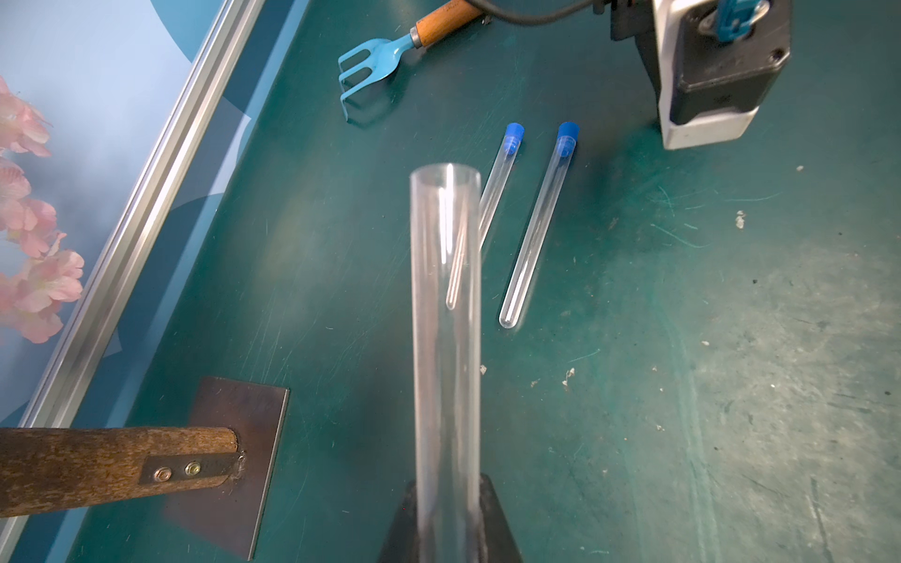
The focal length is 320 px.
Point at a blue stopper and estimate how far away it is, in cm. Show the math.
Location: (568, 130)
Opposite edges: (562, 156), (570, 122)
Apparent size = √((570 - 562)² + (156 - 122)²) = 35 px
Actual size ≈ 2.6 cm
Depth = focal length × actual size / apparent size = 320 × 2.6 / 35 = 23.8 cm
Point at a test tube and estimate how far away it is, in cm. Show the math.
Location: (517, 290)
Opposite edges: (506, 327), (571, 122)
Apparent size = √((571 - 506)² + (327 - 122)²) = 215 px
Actual size ≈ 16.0 cm
Depth = focal length × actual size / apparent size = 320 × 16.0 / 215 = 23.8 cm
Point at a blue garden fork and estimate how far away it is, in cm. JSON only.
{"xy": [430, 32], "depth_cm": 33.4}
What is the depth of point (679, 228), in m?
0.210
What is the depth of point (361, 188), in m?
0.336
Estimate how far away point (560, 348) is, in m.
0.219
